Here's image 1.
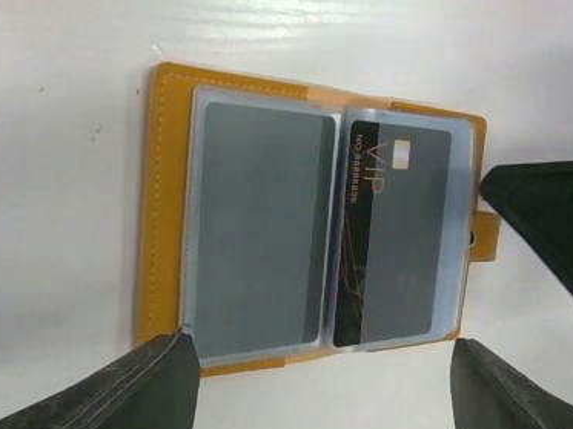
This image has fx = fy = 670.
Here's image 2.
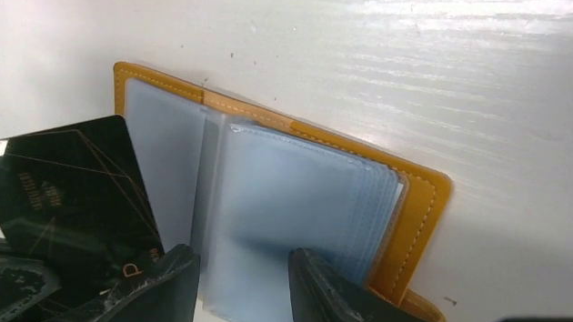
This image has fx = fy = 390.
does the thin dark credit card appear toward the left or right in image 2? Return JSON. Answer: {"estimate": "left"}
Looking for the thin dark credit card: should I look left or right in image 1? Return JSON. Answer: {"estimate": "right"}
